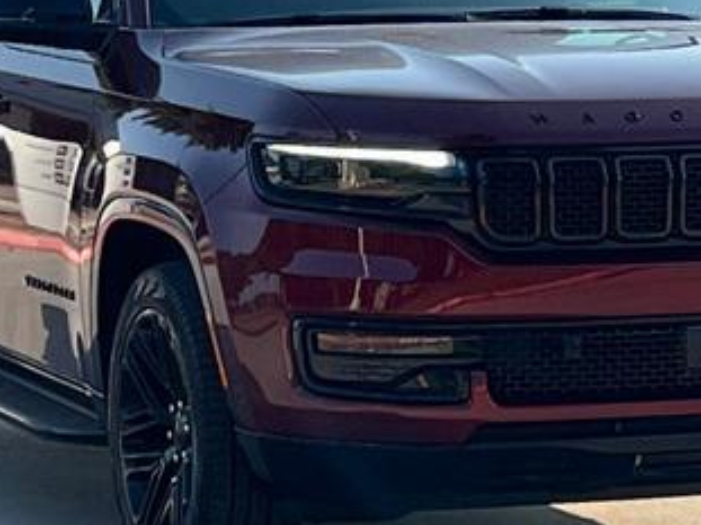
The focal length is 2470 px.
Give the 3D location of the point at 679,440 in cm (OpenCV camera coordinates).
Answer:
(75, 41, 565)

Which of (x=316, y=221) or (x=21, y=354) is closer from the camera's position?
(x=316, y=221)

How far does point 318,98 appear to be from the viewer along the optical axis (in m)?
5.71

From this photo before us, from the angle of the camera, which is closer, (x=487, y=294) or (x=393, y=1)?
(x=487, y=294)

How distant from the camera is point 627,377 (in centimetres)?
564

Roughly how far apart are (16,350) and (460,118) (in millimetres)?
2428

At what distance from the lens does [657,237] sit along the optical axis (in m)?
5.62

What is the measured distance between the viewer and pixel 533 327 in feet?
18.3

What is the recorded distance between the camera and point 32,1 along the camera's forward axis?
6.81 meters

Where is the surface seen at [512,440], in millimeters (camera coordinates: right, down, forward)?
(369, 405, 5617)

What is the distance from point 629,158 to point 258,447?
1102 millimetres

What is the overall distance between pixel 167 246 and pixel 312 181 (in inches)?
33.7

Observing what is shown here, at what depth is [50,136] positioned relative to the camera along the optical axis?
23.0ft

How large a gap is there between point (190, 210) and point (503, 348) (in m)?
0.89

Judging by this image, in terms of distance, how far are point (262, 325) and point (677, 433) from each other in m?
0.99

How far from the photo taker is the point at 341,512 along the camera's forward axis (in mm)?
5809

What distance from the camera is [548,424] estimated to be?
5618mm

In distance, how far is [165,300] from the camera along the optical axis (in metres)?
6.18

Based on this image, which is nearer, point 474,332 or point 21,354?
point 474,332

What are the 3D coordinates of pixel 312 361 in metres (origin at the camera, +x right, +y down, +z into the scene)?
(-0.09, 0.23, 5.67)

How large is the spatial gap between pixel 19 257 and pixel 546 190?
7.53 feet
